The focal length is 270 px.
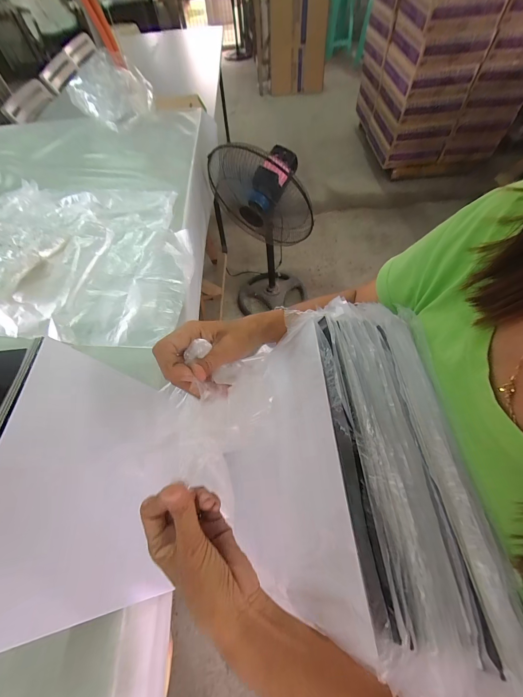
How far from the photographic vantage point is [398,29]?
1383 millimetres

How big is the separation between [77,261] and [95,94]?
67.7 cm

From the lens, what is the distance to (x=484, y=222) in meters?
0.21

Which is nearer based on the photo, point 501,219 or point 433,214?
point 501,219

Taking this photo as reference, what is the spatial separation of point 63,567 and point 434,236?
1.528ft

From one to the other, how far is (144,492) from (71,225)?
613mm

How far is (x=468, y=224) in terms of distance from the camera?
0.735 ft

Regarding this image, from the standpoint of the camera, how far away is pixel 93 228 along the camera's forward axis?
604 mm

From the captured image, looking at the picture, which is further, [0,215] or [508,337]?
[0,215]

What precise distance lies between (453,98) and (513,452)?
6.441 ft

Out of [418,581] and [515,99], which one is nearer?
[418,581]

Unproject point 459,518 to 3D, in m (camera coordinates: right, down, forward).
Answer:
(0.137, 0.117, 0.187)

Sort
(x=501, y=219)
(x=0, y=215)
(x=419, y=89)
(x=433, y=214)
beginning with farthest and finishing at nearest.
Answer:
(x=433, y=214)
(x=419, y=89)
(x=0, y=215)
(x=501, y=219)

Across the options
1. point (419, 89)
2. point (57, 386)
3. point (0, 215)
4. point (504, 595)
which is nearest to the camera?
point (504, 595)

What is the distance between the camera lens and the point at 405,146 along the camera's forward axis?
156.2cm

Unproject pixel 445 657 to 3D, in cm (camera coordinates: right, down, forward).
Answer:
(10.9, 18.4, 16.1)

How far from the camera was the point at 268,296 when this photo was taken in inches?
57.29

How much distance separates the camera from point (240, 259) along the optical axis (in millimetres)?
1598

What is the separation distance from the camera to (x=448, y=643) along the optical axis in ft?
0.54

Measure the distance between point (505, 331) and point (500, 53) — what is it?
1.93m

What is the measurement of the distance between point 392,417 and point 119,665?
1.250 ft

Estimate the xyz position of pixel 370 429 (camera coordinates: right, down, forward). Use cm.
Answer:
(9.3, 6.8, 22.9)

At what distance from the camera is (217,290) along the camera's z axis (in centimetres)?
126.8
